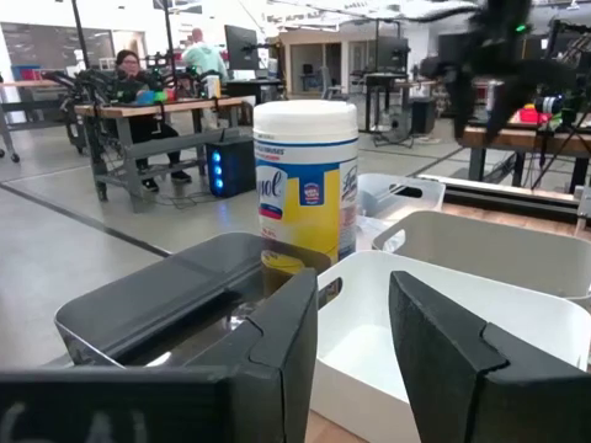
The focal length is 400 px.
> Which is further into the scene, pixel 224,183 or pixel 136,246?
pixel 224,183
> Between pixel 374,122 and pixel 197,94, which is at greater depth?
pixel 374,122
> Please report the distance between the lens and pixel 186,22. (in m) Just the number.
4.5
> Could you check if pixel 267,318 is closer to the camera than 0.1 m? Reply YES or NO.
YES
